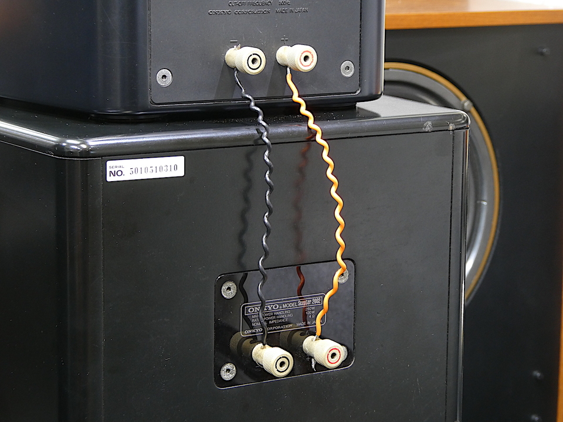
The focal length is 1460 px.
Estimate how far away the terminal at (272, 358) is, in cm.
101.7
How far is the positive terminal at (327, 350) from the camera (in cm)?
104.1
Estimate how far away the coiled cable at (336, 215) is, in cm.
104.0
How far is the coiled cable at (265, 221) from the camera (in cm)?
101.8
